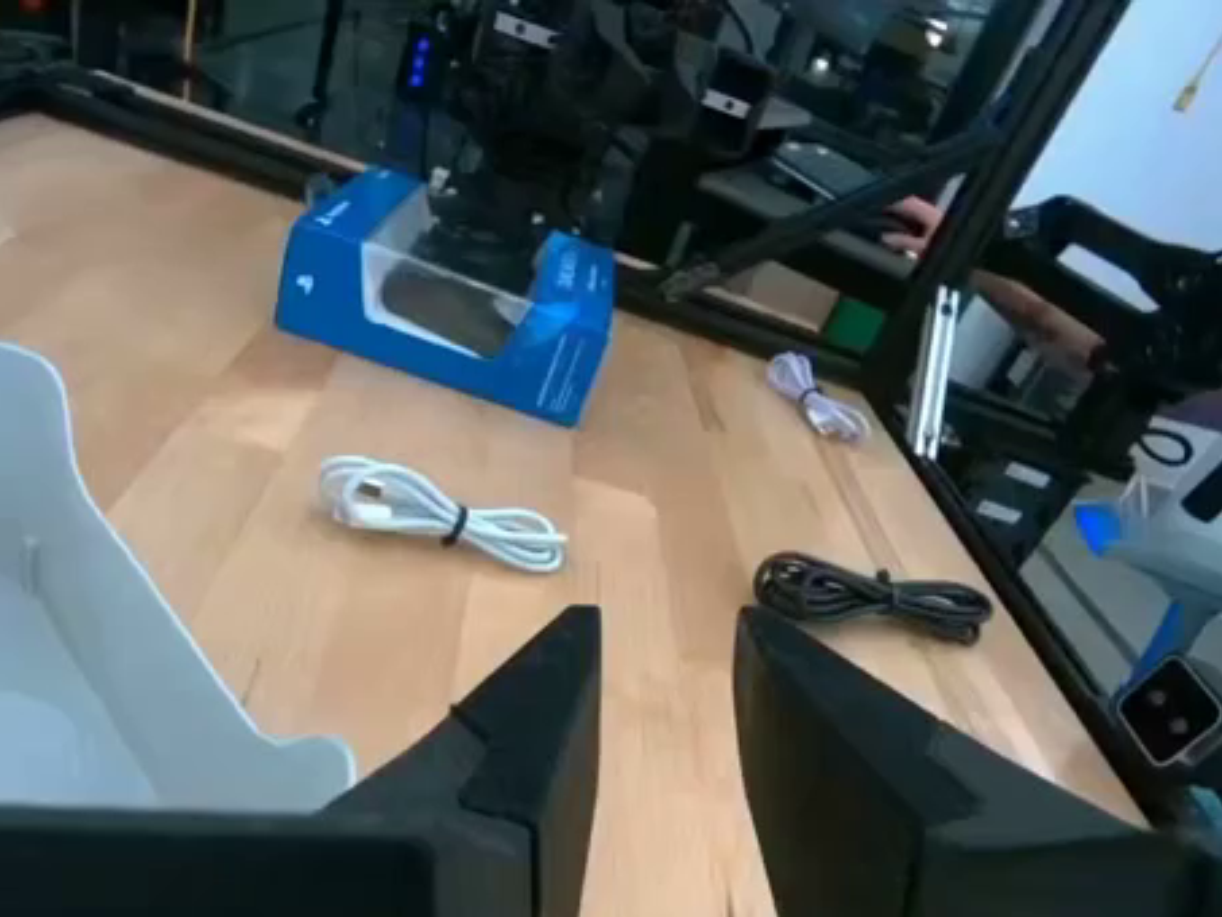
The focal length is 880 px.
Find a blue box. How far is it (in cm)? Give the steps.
Location: (505, 346)
Edge pixels: (293, 235), (606, 342)
Size in the image = √((606 - 293)² + (342 - 235)²) = 331 px
Actual size ≈ 18.9 cm
Distance from the camera = focal length · actual size / size in the image = 880 · 18.9 / 331 = 50.2 cm
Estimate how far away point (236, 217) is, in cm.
65.4
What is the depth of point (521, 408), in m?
0.540
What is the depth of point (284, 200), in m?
0.721
